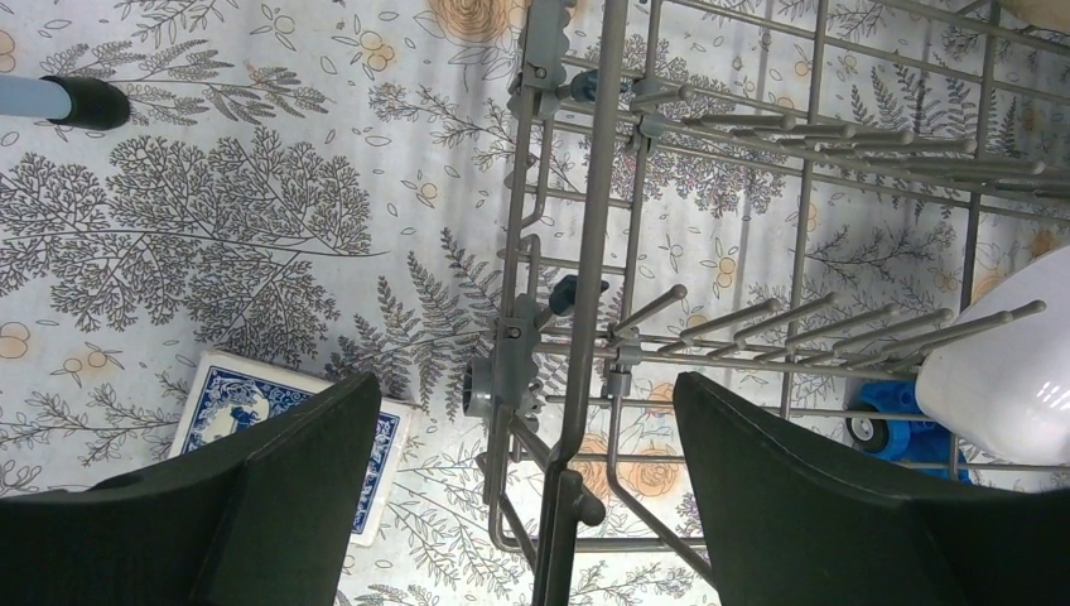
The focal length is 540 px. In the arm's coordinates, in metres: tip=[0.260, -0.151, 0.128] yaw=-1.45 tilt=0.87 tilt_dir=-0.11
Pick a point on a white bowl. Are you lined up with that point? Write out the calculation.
White bowl: pixel (993, 379)
Where the gripper would land, going straight down: (529, 377)
Offset right in the picture ~ 0.199 m
Offset up in the picture ~ -0.012 m
Picture right, in the arm's axes = (cos(yaw), sin(yaw)) = (cos(-1.45), sin(-1.45)) = (0.121, -0.993)
Picture up, in the arm's axes = (-sin(yaw), cos(yaw)) = (0.993, 0.121)
Move = offset right * picture right + offset up * picture up = 0.199 * (0.121, -0.993) + (-0.012) * (0.993, 0.121) = (0.012, -0.199) m
New position = tip + move = (0.260, -0.151) + (0.012, -0.199) = (0.272, -0.350) m
Length of the move = sqrt(0.012**2 + (-0.199)**2) = 0.199 m
Lined up (within 0.02 m)? 0.199 >= 0.02, so no
